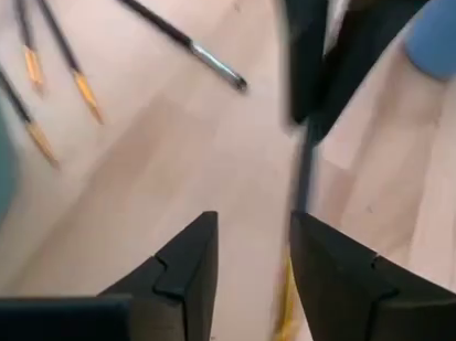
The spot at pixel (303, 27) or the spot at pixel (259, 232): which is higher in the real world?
The spot at pixel (303, 27)
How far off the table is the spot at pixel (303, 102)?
About 87 millimetres
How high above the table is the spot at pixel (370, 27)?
About 117 millimetres
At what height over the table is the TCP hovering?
About 90 millimetres
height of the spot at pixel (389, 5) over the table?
About 126 millimetres
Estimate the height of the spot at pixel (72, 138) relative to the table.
About 0 millimetres
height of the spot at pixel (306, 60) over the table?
About 101 millimetres
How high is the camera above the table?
About 193 millimetres
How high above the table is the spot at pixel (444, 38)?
About 35 millimetres
